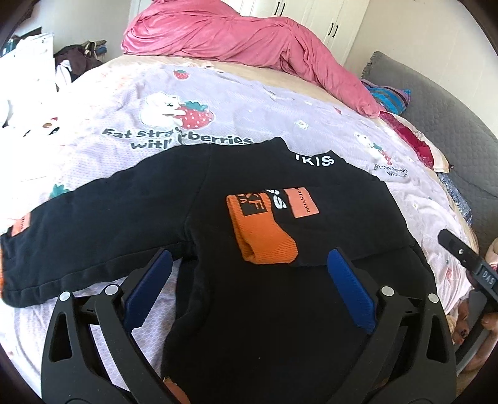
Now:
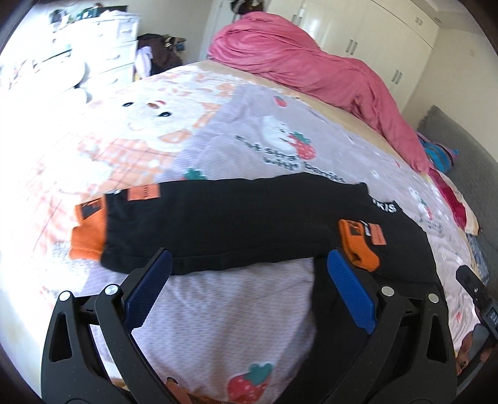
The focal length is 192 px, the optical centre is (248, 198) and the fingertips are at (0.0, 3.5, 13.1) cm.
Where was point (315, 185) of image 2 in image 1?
[189, 157]
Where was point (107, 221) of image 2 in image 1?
[2, 262]
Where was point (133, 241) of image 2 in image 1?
[14, 277]
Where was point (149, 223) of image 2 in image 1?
[21, 256]
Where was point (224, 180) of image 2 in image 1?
[81, 186]
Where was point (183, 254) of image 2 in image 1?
[41, 283]
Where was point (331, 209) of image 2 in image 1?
[220, 184]
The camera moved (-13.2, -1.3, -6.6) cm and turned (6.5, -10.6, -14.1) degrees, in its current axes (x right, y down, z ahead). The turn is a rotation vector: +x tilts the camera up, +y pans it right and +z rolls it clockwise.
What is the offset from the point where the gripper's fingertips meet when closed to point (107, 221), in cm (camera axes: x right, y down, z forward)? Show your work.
In image 1: (2, 262)
Lens distortion: too large to triangulate
Depth by eye ≈ 17.2 cm
Right of the camera ≈ -15.9 cm
Down from the camera ≈ 2.7 cm
From the fingertips = (right, down, depth) − fingertips = (-15.9, 2.7, 17.2) − (0.0, 3.5, 13.1) = (-15.9, -0.8, 4.1) cm
Is that point where the fingertips would close? no
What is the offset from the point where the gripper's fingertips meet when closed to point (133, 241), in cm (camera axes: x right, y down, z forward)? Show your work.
In image 1: (14, 277)
Lens distortion: too large to triangulate
Depth by eye ≈ 16.8 cm
Right of the camera ≈ -11.8 cm
Down from the camera ≈ 4.5 cm
From the fingertips = (right, down, depth) − fingertips = (-11.8, 4.5, 16.8) − (0.0, 3.5, 13.1) = (-11.8, 1.0, 3.7) cm
Is that point where the fingertips would close? no
